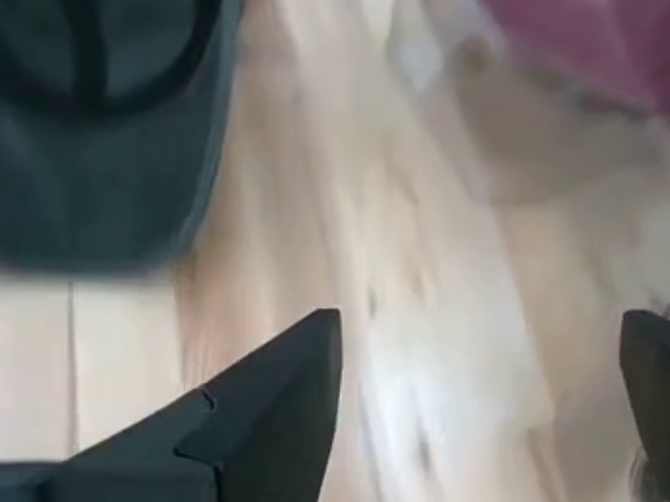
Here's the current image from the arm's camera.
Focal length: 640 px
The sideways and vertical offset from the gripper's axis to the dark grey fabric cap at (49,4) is 204 mm left and 47 mm up.
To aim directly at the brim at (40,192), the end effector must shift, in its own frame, down.
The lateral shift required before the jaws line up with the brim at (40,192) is 188 mm left.
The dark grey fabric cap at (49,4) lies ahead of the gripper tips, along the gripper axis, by 249 mm.
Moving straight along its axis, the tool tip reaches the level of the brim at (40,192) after 182 mm.
